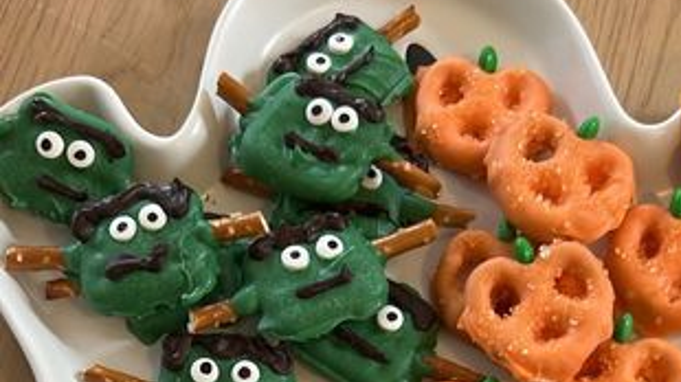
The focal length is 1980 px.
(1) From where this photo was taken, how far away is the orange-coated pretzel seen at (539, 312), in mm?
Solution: The camera is 611 mm from the orange-coated pretzel seen at (539, 312).
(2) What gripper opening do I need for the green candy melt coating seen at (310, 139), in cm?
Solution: Around 5.1 cm across.
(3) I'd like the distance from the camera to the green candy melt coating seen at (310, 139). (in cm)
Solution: Estimated at 62.1 cm.
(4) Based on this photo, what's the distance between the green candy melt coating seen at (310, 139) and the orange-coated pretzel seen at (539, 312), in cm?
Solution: 9.1 cm or so.
